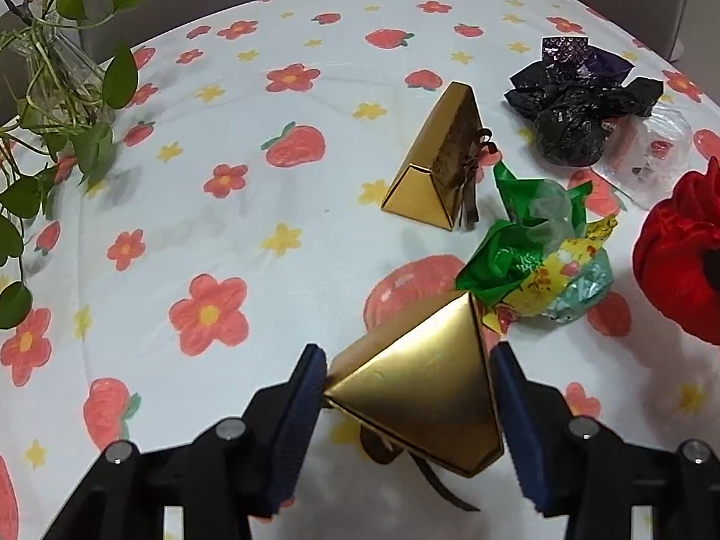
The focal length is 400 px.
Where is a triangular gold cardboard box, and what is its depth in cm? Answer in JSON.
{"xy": [425, 385], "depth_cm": 10.3}
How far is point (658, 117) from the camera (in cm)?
23.5
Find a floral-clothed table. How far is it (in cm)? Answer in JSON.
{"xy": [225, 237], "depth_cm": 24.3}
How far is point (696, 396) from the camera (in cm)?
19.4
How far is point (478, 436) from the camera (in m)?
0.103
